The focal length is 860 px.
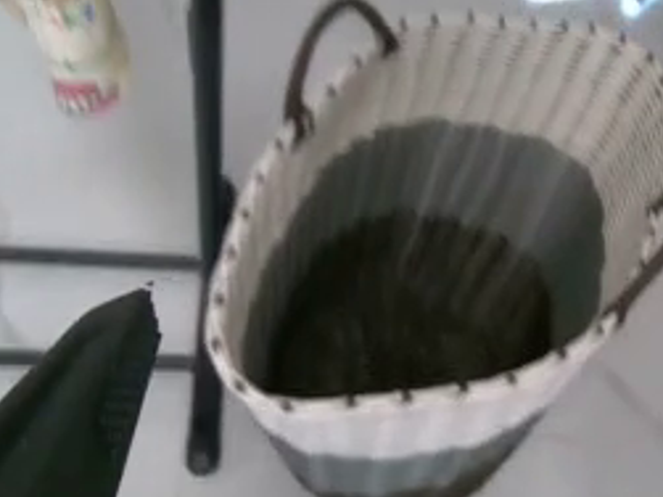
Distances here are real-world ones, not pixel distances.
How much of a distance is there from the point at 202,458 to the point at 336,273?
27.0cm

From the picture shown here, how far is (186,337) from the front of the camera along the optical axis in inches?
42.78

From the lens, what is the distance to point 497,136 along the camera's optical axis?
944 mm

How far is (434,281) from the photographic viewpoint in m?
1.101

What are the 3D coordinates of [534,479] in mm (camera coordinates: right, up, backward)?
(256, -292, -1042)

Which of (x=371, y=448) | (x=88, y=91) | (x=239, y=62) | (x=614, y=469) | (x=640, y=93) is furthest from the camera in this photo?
(x=239, y=62)

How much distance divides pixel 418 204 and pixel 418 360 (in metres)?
0.201

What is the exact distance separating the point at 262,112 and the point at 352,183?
0.393 metres

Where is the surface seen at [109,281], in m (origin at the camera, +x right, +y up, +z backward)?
(-0.277, -0.045, -1.114)

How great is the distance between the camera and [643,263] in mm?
664

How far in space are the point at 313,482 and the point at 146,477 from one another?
0.781 ft

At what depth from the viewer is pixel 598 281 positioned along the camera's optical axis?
2.779ft

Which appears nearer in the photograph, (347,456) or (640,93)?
(347,456)

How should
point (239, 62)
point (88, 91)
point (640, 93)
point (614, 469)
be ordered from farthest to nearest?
point (239, 62)
point (614, 469)
point (640, 93)
point (88, 91)

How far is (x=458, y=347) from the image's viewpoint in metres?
1.087

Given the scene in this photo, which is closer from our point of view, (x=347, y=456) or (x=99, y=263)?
(x=347, y=456)

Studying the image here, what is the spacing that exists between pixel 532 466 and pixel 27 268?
68.2cm

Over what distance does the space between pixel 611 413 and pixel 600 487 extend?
4.19 inches

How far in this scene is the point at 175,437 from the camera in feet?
3.341

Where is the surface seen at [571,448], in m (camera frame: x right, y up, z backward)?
(0.312, -0.259, -1.072)

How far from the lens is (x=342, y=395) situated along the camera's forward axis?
1048mm

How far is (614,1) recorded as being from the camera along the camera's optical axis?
1520 millimetres
